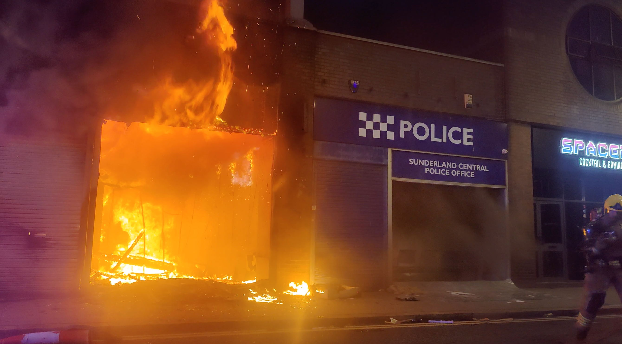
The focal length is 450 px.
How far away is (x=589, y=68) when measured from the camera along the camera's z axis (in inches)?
497

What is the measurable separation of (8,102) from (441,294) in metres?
9.26

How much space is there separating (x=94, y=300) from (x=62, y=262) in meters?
1.01

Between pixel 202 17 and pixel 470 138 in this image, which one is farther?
pixel 470 138

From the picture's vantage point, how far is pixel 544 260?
1148 centimetres

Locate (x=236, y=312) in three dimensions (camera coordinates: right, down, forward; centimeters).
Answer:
(-118, 224, 718)

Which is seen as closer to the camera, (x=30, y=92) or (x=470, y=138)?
(x=30, y=92)

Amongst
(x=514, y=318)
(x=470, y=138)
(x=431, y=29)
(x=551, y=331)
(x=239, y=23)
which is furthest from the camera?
(x=431, y=29)

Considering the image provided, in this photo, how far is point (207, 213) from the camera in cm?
1184

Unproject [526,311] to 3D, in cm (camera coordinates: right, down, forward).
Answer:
(381, 248, 798)

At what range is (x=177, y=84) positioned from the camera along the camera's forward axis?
350 inches

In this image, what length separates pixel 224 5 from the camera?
9.25 m

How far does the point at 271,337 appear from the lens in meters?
5.98

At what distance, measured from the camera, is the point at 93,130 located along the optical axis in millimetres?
8406

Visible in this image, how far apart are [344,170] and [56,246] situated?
5756 mm

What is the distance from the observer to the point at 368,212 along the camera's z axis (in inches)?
394

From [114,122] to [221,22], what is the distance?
2975 millimetres

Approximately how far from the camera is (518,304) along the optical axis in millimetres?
8750

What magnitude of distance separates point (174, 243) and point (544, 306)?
890 cm

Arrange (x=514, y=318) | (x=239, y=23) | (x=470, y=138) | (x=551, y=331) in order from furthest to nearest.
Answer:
(x=470, y=138) → (x=239, y=23) → (x=514, y=318) → (x=551, y=331)

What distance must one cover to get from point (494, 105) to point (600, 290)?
6.62 metres

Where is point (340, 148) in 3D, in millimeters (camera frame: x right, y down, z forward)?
(642, -515, 9844)

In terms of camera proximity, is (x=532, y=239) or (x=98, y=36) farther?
(x=532, y=239)
